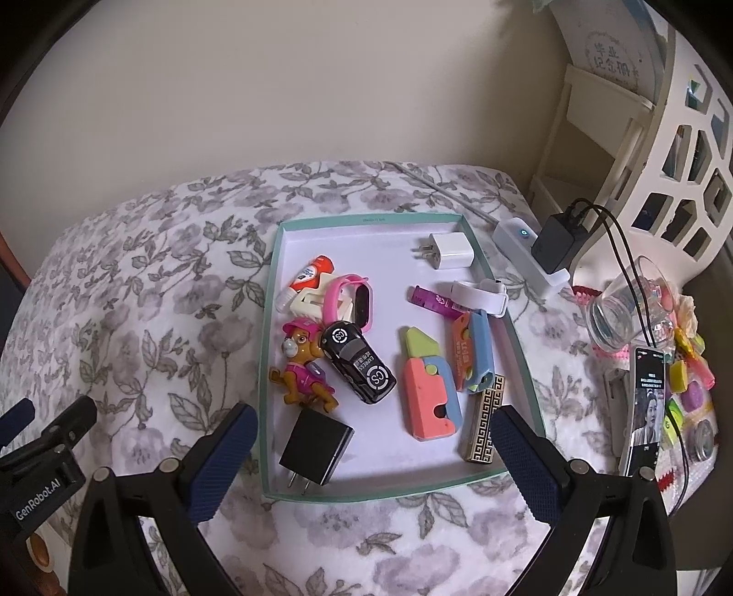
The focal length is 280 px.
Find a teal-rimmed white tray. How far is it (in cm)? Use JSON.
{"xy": [270, 349], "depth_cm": 24.4}
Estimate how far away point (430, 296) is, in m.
0.281
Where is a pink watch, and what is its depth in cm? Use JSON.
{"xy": [348, 298], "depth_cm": 26.3}
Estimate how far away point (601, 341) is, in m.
0.277
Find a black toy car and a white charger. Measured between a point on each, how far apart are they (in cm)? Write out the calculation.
Black toy car: pixel (358, 362), depth ≈ 21.1 cm
White charger: pixel (451, 251), depth ≈ 29.6 cm
Offset across the image ≈ 14.7 cm
Depth offset = 29.6 - 21.1 = 8.5 cm
Total distance = √(offset across the image² + depth offset²) = √(14.7² + 8.5²) = 17.0 cm
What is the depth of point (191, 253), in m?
0.336
